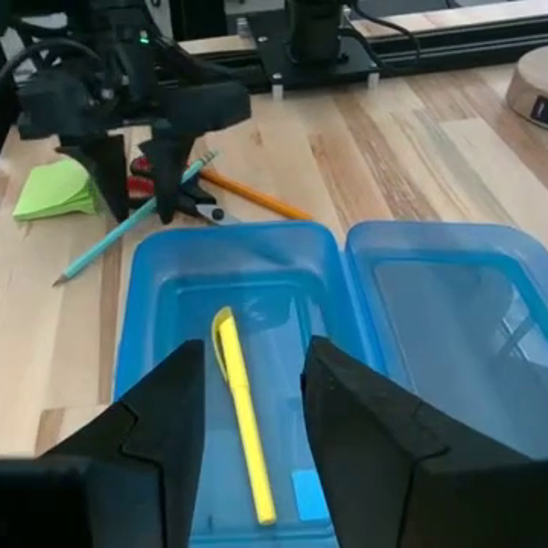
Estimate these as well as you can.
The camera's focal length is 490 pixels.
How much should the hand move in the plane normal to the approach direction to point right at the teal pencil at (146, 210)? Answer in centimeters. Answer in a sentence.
To line the gripper up with the teal pencil at (146, 210) in its own frame, it should move 6.6 cm left and 4.0 cm down.
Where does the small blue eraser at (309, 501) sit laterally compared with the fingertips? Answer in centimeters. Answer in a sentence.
The left/right displacement of the small blue eraser at (309, 501) relative to the tool tip is 4.1 cm right.
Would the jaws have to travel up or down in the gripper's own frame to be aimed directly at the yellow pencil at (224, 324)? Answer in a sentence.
To aim directly at the yellow pencil at (224, 324), the end effector must shift, in its own frame, down.
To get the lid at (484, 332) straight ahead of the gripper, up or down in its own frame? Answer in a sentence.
For pointing at the lid at (484, 332), the required vertical shift in the gripper's frame is down.
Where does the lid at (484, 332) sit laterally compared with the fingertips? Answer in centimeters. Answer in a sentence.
The left/right displacement of the lid at (484, 332) relative to the tool tip is 16.5 cm right.
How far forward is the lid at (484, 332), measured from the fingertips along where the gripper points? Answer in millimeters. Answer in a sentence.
The forward distance from the fingertips along the tool axis to the lid at (484, 332) is 185 mm.
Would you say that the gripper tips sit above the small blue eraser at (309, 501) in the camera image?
Yep.
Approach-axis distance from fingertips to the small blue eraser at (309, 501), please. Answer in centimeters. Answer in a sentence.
The remaining forward travel before the fingers are even with the small blue eraser at (309, 501) is 10.0 cm.
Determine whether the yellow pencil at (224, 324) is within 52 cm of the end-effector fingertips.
yep
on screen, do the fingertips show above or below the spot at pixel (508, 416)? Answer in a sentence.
The fingertips appear above the spot at pixel (508, 416) in the photo.
